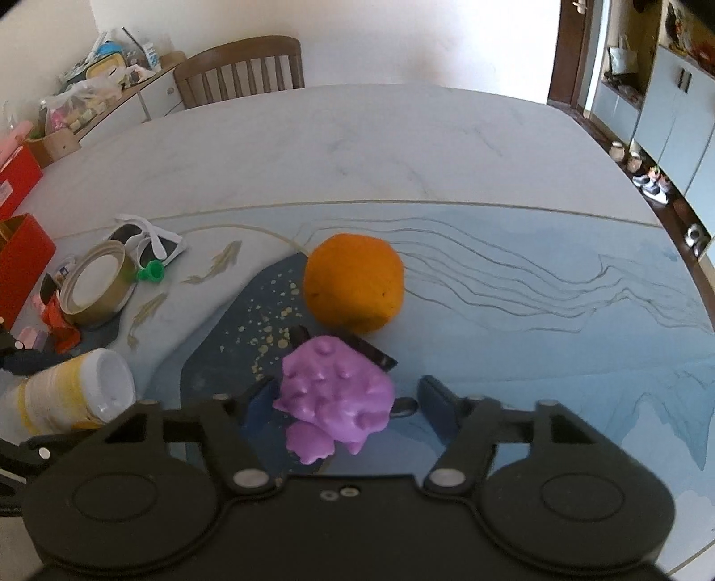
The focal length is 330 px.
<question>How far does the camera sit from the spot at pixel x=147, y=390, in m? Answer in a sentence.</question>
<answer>The distance from the camera to the spot at pixel x=147, y=390 is 0.177 m.</answer>
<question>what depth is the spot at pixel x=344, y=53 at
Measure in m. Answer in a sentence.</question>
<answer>Along the camera's viewing axis, the spot at pixel x=344, y=53 is 0.854 m out.</answer>
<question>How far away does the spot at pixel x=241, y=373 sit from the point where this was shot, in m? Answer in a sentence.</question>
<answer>From the viewpoint of this photo, the spot at pixel x=241, y=373 is 0.180 m away.</answer>
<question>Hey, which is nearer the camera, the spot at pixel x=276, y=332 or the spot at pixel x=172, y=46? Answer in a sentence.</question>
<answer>Between the spot at pixel x=276, y=332 and the spot at pixel x=172, y=46, the one closer to the camera is the spot at pixel x=276, y=332.</answer>
